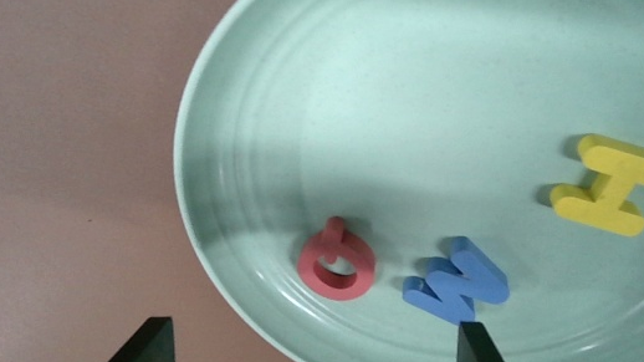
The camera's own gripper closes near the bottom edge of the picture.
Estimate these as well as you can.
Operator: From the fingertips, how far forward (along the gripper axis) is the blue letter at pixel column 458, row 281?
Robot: Something like 1.1 inches.
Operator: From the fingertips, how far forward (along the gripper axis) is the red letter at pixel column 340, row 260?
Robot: Something like 1.7 inches.
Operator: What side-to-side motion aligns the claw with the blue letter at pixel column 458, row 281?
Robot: Close to 2.1 inches right.
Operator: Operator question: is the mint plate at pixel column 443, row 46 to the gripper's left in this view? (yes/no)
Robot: no
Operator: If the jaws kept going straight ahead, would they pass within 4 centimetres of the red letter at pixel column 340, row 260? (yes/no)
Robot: yes
